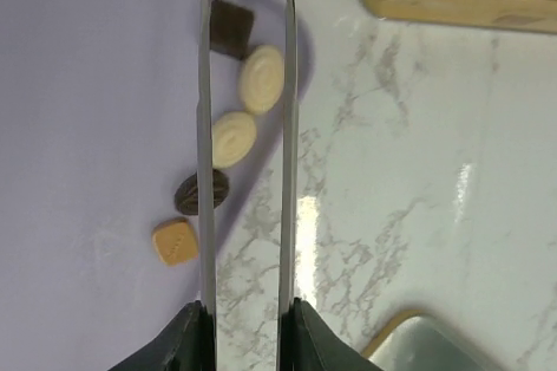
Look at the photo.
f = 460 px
<question>What distance is there between the lilac plastic board located at <34, 92> and the small caramel square located at <176, 243>?</question>
<answer>11.7 cm</answer>
<question>Across, is the small caramel square located at <176, 243> bigger than 1 cm?</question>
<answer>Yep</answer>
<question>need width of the chocolate located at <230, 25></question>
<answer>2.3 cm</answer>
<question>Work out how far the chocolate located at <230, 25> is from the camera's viewpoint.</question>
<answer>25.4 cm</answer>
<question>depth from camera for the lilac plastic board</question>
<answer>26.0 cm</answer>
